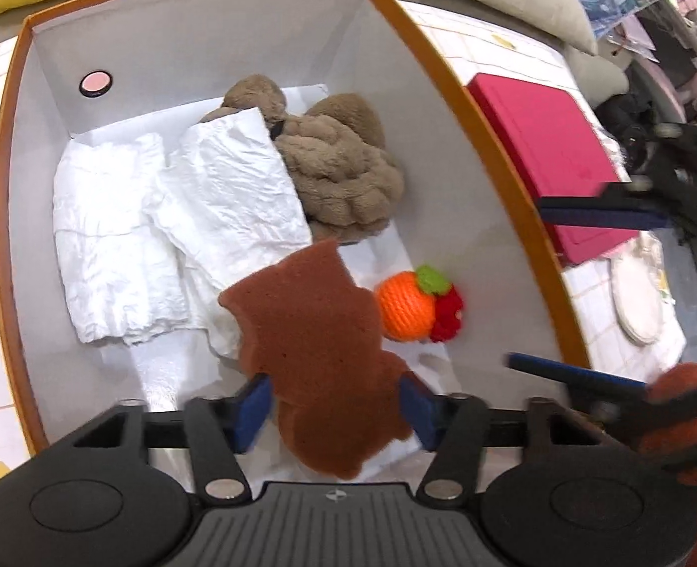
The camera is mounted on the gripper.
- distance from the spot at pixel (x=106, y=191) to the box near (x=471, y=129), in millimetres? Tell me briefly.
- As the crow flies, the spot at pixel (x=106, y=191) to the box near (x=471, y=129) is 198 millimetres.
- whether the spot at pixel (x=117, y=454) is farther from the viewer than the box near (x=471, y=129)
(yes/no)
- No
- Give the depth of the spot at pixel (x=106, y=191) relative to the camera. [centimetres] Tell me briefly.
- The spot at pixel (x=106, y=191) is at a depth of 16.9 centimetres.
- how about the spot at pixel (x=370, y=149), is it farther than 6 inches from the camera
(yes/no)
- Yes
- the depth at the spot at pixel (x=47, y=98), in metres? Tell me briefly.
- Relative to the camera, the spot at pixel (x=47, y=98) sits at a depth of 0.141 metres.
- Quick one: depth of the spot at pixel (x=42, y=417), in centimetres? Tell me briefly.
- The spot at pixel (x=42, y=417) has a depth from the camera of 7.9 centimetres.
